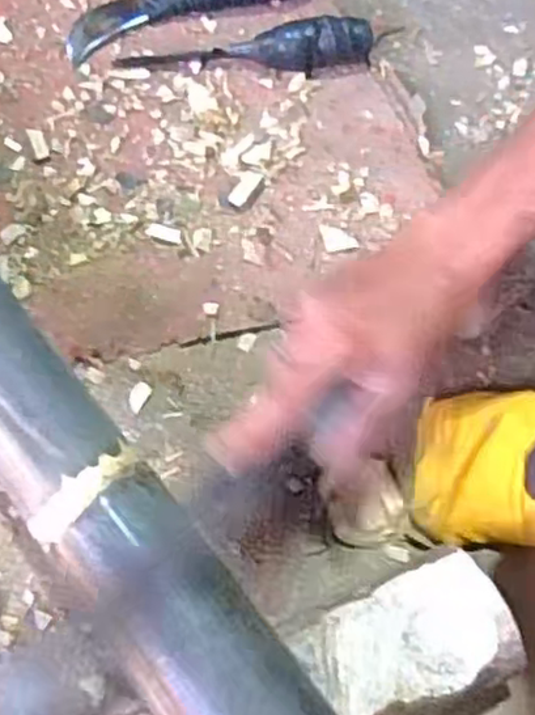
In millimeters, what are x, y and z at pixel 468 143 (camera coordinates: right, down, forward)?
(149, -162, 607)

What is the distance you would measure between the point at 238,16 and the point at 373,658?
0.470m

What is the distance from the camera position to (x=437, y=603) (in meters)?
0.446

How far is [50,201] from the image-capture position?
1.821ft

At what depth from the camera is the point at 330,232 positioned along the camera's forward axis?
568 millimetres

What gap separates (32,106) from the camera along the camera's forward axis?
58.4 cm

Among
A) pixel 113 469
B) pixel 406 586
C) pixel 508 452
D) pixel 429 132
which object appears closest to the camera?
pixel 113 469

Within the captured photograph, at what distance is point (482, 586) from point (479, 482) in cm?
7.2

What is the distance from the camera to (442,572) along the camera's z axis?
1.477 ft

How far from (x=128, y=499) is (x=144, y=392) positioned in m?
0.134

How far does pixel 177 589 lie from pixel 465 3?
526mm

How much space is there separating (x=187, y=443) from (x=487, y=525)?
0.590ft

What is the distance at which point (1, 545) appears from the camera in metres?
0.487

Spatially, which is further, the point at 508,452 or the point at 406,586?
the point at 508,452

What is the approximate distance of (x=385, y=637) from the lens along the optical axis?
17.20 inches

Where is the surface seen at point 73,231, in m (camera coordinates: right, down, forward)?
(-0.135, -0.089, 0.549)

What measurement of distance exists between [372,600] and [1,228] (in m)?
0.333

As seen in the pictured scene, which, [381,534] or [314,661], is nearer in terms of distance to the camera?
[314,661]

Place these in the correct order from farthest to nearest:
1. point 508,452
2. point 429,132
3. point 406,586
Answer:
point 429,132 → point 508,452 → point 406,586

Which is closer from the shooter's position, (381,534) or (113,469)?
(113,469)

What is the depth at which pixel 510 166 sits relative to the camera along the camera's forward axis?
402mm

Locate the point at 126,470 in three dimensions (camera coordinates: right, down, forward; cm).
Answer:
(-7.1, 5.4, 40.6)

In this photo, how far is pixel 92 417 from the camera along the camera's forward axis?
417 millimetres
